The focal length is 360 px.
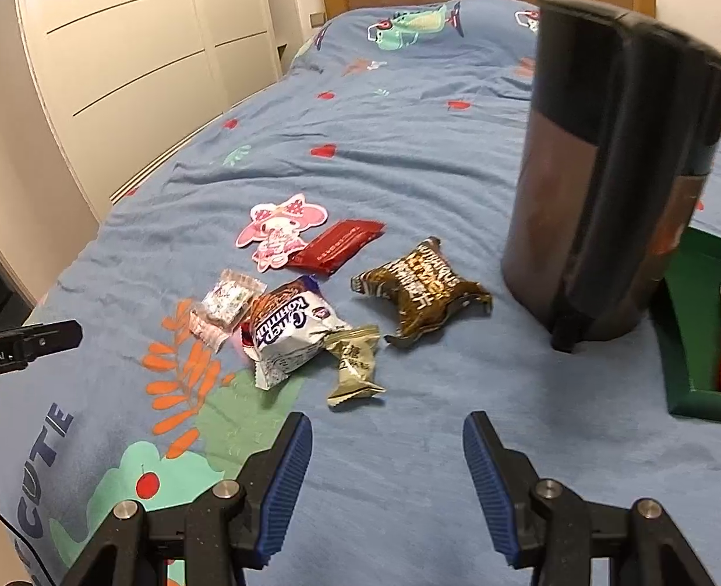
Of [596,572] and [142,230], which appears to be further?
[142,230]

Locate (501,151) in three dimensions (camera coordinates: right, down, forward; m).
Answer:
(0.184, -0.194, 0.429)

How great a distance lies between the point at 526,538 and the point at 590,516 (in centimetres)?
1.6

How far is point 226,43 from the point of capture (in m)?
1.164

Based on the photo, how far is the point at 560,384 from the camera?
209 millimetres

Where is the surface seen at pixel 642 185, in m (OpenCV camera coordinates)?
(0.104, -0.044, 0.099)

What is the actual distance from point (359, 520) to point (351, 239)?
23.6 centimetres

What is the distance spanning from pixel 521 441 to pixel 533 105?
213 millimetres

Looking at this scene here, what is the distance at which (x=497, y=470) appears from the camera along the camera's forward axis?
7.9 centimetres

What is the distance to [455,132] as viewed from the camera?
0.486 m

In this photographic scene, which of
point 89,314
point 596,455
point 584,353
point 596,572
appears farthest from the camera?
point 89,314

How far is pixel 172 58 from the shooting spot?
0.930m

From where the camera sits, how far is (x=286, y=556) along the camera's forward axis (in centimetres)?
16.4

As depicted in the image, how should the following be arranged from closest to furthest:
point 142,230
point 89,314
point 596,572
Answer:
point 596,572 < point 89,314 < point 142,230

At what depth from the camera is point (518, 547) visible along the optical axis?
2.16 inches

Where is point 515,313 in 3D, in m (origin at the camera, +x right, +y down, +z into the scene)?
(0.120, 0.014, 0.260)

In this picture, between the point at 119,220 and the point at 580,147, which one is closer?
the point at 580,147

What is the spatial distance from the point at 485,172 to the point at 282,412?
0.338 m

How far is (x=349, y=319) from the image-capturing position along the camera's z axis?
279 mm

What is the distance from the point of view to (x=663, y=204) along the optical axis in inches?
3.98

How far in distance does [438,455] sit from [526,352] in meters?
0.098

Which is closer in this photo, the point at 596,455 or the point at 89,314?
the point at 596,455

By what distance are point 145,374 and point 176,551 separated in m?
0.264
